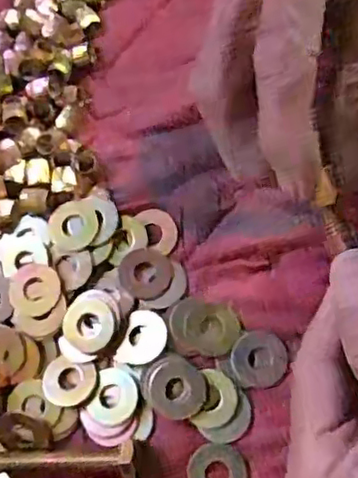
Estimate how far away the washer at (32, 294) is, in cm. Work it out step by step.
Opposite edges: (35, 263), (35, 317)
Actual size ≈ 2.5 cm
Size in pixels = 317 − 263 = 54 px
Focal length ≈ 630 px
Depth = focal length × actual size / size in pixels = 630 × 2.5 / 54 = 29.2 cm
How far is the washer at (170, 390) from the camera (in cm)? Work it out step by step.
Opposite edges: (174, 353), (174, 420)
Actual size ≈ 2.9 cm
Size in pixels = 420 − 353 = 67 px
Depth = focal length × actual size / size in pixels = 630 × 2.9 / 67 = 27.3 cm
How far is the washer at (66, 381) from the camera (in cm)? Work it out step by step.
Opposite edges: (41, 381), (97, 381)
Actual size ≈ 2.5 cm
Size in pixels = 97 − 41 = 56 px
Depth = focal length × actual size / size in pixels = 630 × 2.5 / 56 = 28.1 cm
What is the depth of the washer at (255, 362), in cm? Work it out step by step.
Opposite edges: (229, 359), (288, 359)
Actual size ≈ 2.6 cm
Size in pixels = 288 − 229 = 59 px
Depth = focal length × actual size / size in pixels = 630 × 2.6 / 59 = 27.8 cm
